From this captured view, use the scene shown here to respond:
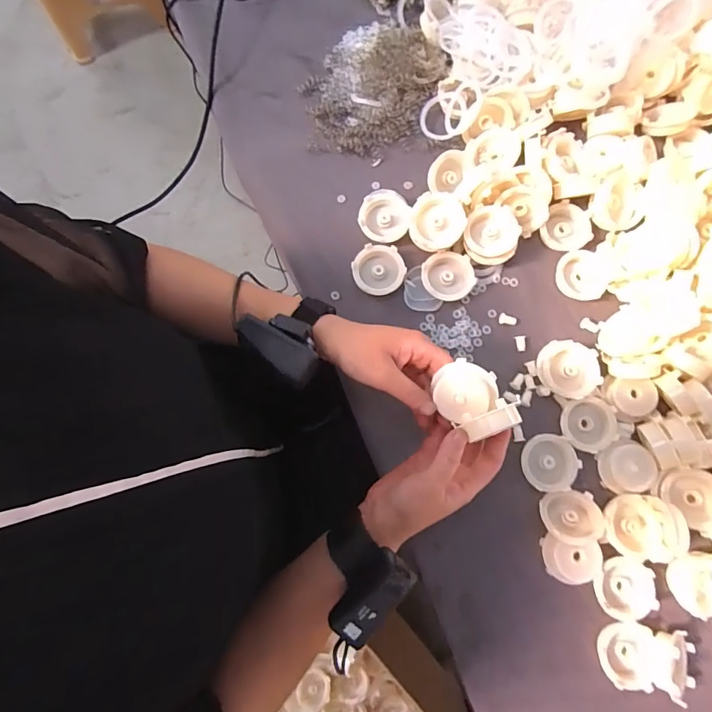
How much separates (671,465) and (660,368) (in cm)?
9.2

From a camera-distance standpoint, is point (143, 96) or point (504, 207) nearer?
point (504, 207)

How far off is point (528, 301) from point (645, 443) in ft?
0.587

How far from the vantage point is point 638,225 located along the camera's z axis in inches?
17.88

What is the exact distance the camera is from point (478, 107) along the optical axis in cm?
47.0

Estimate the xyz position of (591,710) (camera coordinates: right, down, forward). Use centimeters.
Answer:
(21.2, 31.9, 38.5)

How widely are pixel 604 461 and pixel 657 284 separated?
0.184 m

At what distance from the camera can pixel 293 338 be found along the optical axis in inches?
13.40

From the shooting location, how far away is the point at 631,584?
1.344 feet

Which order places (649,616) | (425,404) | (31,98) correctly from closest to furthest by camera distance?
(425,404), (649,616), (31,98)

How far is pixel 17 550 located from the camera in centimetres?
28.5

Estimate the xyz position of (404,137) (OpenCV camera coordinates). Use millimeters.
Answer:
(56, -251, 491)

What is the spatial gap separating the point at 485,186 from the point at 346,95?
0.211m

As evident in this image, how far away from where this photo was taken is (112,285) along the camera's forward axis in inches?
12.51

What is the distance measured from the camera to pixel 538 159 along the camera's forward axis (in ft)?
1.474

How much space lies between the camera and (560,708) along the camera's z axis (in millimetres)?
390

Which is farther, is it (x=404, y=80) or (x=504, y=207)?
(x=404, y=80)

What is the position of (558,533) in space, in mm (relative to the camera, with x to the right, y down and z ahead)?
(185, 162, 390)

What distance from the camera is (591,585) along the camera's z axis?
0.406 meters

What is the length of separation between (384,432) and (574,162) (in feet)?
1.184

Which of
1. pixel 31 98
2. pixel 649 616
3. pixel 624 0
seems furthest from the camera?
pixel 31 98

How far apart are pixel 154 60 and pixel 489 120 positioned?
131.0cm
